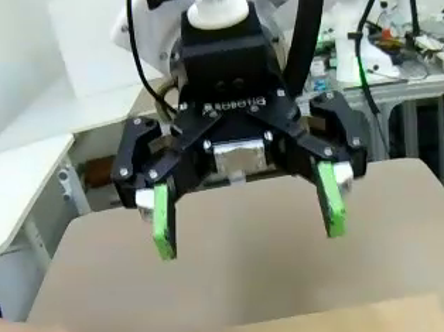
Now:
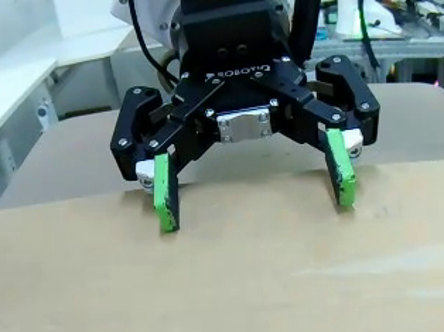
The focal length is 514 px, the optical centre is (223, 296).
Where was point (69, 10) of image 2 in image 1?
[81, 73]
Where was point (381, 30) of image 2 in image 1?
[379, 75]
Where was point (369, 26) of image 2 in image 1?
[368, 72]
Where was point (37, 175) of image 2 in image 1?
[63, 280]
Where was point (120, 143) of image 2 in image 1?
moved
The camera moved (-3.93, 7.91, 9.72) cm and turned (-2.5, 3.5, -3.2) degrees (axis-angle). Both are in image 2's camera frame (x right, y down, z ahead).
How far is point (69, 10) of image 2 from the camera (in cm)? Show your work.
Match in image 1: (81, 73)
Lens distortion: too large to triangulate
Estimated depth ≈ 161.0 cm
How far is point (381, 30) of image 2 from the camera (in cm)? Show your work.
Match in image 1: (379, 75)
Lens distortion: too large to triangulate
Estimated depth ≈ 143.5 cm
